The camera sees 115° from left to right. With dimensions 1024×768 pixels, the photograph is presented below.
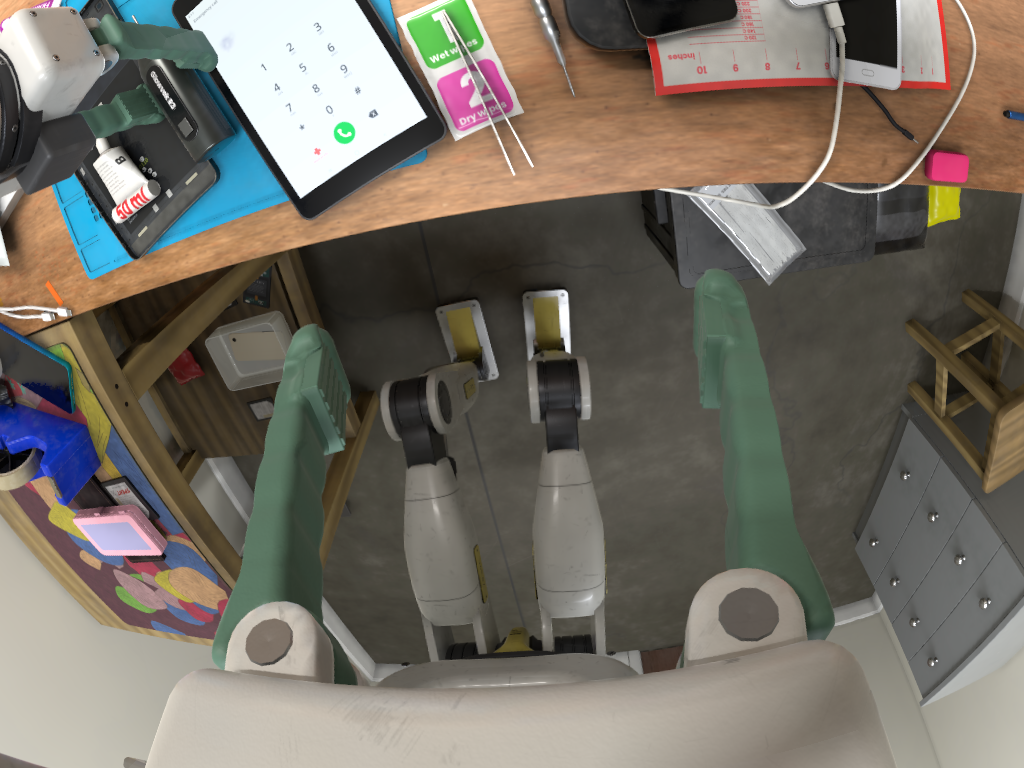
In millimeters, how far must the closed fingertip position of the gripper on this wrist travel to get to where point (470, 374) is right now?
803

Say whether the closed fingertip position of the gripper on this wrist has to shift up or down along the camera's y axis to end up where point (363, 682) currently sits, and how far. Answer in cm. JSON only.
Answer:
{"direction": "down", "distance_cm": 7.5}

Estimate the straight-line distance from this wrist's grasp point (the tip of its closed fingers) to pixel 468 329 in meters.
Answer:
1.03

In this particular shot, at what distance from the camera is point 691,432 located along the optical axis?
4.645ft

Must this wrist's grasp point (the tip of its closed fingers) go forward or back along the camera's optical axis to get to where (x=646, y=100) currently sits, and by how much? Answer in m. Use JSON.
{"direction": "forward", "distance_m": 0.123}

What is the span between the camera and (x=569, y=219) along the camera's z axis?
3.558ft

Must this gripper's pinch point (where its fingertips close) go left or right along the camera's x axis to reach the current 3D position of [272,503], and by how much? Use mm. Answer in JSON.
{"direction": "left", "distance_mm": 55}

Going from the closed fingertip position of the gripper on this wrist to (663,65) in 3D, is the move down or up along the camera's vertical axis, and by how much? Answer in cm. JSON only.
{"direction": "up", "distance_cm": 18.1}

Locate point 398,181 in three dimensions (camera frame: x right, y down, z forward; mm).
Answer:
(-79, -141, 333)

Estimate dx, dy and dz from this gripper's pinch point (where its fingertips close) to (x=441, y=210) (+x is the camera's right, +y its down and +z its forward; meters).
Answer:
(-0.050, -0.105, 0.169)

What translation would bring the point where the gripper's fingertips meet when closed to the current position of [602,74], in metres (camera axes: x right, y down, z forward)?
(0.059, -0.186, 0.114)

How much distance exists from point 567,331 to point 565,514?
60.9cm

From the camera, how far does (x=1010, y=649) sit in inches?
36.28

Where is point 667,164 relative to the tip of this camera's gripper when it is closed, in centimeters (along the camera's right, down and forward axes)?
(10.8, -13.5, 14.7)

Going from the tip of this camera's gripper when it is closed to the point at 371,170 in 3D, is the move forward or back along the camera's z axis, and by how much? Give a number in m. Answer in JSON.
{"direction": "forward", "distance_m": 0.142}

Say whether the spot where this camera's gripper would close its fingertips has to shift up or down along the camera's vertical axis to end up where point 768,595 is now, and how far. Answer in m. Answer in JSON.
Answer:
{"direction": "down", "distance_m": 0.049}

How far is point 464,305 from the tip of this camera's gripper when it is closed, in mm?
1022

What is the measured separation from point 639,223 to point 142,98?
1.01 meters

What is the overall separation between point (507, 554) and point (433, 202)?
156.3 cm

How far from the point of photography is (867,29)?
0.23 meters
